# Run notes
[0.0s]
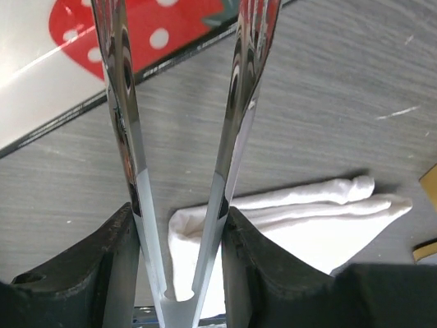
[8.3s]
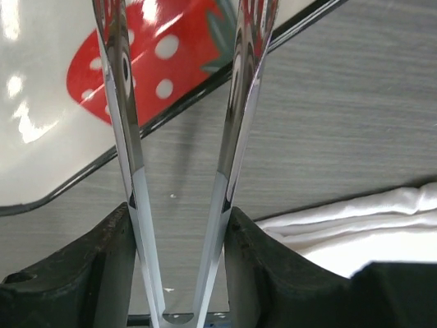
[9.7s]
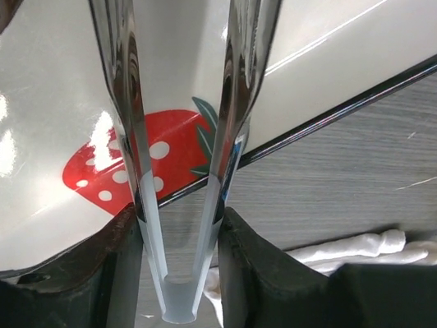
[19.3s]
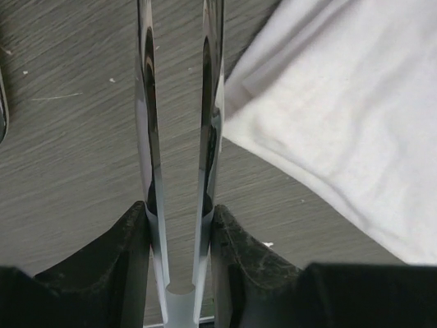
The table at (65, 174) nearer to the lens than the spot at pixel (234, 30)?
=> nope
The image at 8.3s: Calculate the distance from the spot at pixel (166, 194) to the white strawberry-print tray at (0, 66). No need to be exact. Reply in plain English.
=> Close to 12 cm.
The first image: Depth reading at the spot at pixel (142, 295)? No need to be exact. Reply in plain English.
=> Close to 41 cm.
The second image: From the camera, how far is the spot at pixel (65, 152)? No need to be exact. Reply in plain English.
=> 16 cm.
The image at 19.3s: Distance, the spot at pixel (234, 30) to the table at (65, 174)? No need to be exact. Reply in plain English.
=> Looks like 17 cm.
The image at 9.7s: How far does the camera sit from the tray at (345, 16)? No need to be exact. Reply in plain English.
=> Somewhere near 10 cm.
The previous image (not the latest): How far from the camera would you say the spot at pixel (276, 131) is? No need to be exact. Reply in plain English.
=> About 12 cm from the camera.
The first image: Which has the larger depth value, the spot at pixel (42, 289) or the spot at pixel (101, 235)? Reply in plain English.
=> It would be the spot at pixel (101, 235).
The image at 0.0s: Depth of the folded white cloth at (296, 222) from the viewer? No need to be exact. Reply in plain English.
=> I'd estimate 27 cm.
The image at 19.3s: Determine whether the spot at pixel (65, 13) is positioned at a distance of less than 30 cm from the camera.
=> yep
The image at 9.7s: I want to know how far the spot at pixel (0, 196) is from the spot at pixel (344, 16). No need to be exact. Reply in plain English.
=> Looks like 15 cm.
